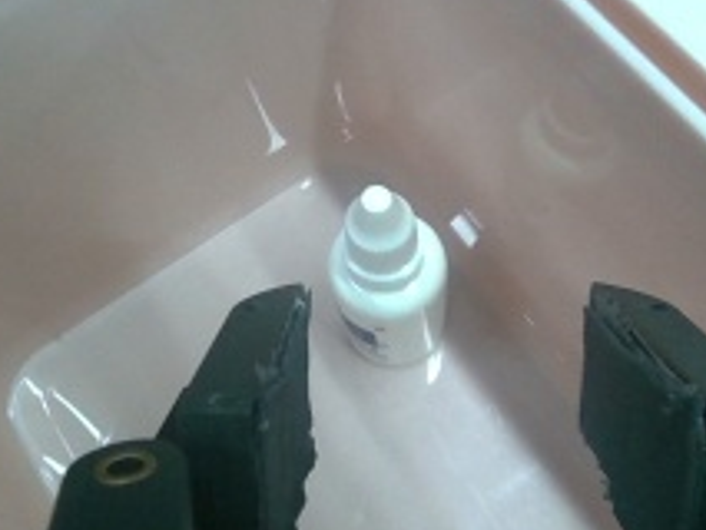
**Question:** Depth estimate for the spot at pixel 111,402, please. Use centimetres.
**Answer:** 22.5

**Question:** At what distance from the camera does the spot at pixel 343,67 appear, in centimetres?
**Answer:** 20.6

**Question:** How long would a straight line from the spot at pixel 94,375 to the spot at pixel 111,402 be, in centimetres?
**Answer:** 1.0

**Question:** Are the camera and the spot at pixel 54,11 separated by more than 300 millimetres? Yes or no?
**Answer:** no

